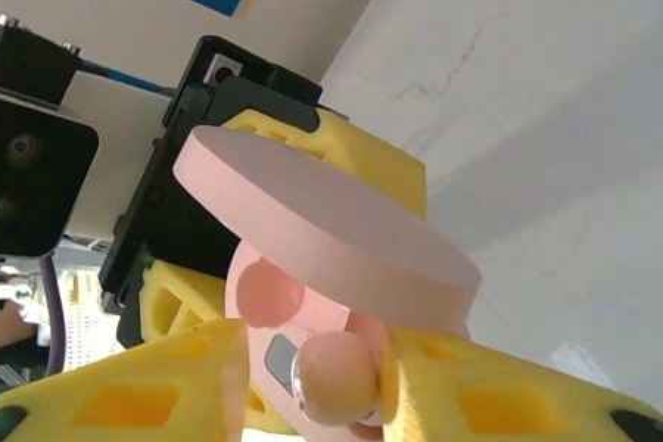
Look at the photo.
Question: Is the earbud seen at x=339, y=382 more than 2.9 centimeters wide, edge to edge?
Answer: nope

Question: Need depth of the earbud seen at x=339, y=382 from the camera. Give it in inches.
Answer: That's 3.5 inches.

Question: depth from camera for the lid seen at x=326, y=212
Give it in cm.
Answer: The camera is 8.7 centimeters from the lid seen at x=326, y=212.

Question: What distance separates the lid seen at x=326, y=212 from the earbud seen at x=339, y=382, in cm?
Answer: They're about 2.7 centimeters apart.

